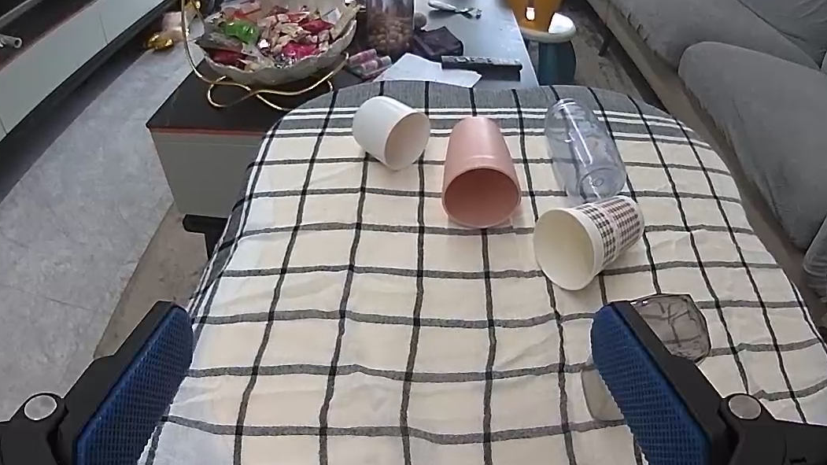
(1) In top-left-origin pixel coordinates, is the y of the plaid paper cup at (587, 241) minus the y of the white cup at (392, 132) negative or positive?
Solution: positive
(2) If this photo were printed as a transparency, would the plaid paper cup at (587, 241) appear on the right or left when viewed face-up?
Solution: right
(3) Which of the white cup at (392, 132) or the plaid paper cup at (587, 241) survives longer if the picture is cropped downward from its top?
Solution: the plaid paper cup
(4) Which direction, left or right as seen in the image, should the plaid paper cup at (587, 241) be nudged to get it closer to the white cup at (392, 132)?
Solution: left
